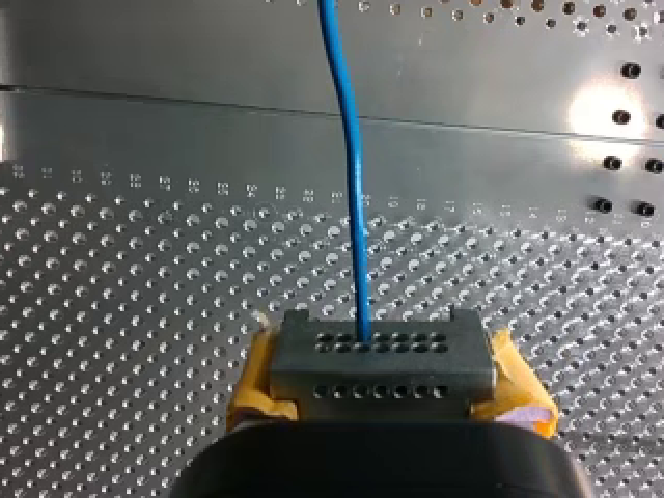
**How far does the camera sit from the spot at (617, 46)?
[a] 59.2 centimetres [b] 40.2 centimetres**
b

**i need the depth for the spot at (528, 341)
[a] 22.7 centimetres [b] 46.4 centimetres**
b

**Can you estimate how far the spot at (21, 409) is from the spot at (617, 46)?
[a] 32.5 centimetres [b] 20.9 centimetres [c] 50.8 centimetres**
c

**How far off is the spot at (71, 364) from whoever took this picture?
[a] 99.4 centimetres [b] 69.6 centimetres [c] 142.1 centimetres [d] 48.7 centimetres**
d

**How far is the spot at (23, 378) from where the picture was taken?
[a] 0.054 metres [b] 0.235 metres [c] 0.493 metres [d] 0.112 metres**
c

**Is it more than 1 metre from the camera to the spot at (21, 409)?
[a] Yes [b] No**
b

